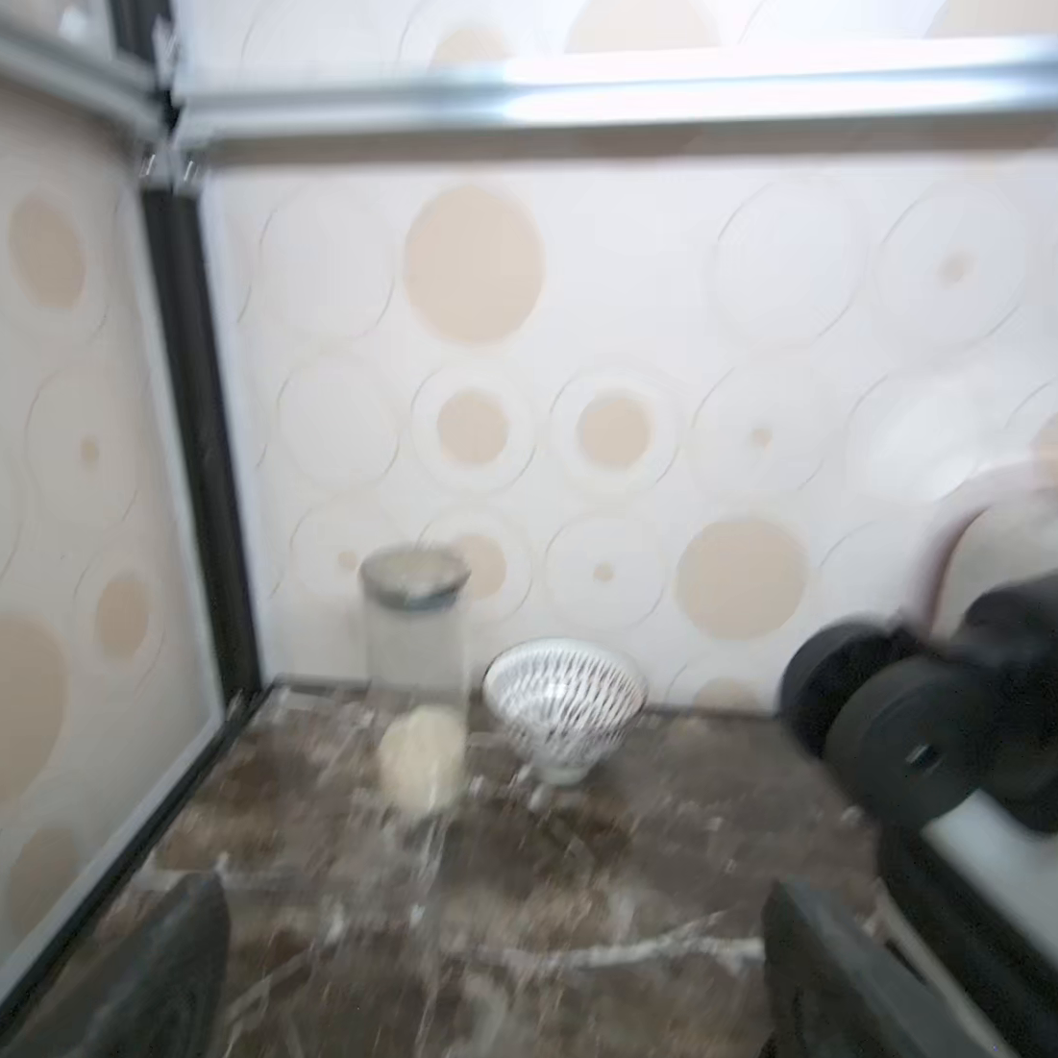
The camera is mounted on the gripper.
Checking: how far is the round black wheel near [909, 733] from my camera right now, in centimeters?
21.0
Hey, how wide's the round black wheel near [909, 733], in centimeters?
5.4
